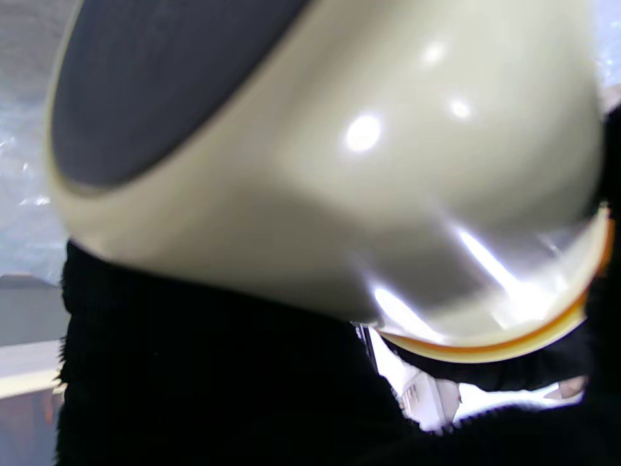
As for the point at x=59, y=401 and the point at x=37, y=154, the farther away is the point at x=59, y=401.
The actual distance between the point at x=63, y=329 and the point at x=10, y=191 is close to 28.9 cm.
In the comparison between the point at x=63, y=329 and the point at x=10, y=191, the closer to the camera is the point at x=10, y=191.
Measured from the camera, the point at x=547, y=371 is 26.1 cm away.
